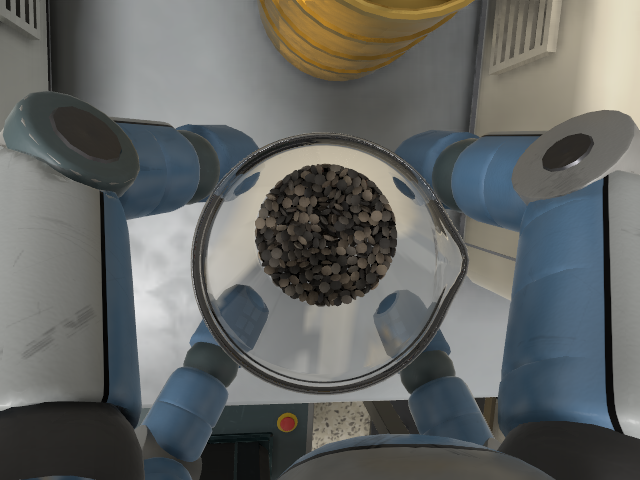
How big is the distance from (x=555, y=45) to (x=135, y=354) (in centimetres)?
23.8

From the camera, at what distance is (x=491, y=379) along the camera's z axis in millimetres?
353

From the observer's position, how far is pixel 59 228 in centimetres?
6.2

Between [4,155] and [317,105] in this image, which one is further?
[317,105]

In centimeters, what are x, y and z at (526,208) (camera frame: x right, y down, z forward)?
(3.7, -0.6, 8.0)

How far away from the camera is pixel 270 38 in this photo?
0.938 feet

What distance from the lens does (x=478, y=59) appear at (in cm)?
29.3

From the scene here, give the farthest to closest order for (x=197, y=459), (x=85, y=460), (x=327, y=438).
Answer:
(x=327, y=438), (x=197, y=459), (x=85, y=460)

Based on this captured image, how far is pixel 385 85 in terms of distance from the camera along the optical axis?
1.002 ft

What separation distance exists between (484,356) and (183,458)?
275mm

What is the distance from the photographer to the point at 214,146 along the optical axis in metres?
0.12

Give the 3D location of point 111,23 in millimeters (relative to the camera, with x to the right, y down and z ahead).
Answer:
(-127, -132, 272)

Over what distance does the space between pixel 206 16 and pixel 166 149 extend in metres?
0.22

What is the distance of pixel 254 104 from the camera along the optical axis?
0.29 meters

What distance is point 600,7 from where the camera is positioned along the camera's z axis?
0.639ft

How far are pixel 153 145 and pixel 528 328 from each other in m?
0.08

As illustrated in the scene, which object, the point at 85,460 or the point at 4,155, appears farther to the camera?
the point at 4,155

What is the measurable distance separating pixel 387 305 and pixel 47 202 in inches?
4.86

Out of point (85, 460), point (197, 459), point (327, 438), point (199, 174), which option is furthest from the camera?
point (327, 438)

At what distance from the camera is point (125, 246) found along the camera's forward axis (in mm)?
72

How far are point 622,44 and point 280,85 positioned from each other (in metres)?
0.19

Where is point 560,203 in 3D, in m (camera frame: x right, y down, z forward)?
(0.038, -0.006, 0.071)

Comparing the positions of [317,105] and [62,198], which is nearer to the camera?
[62,198]
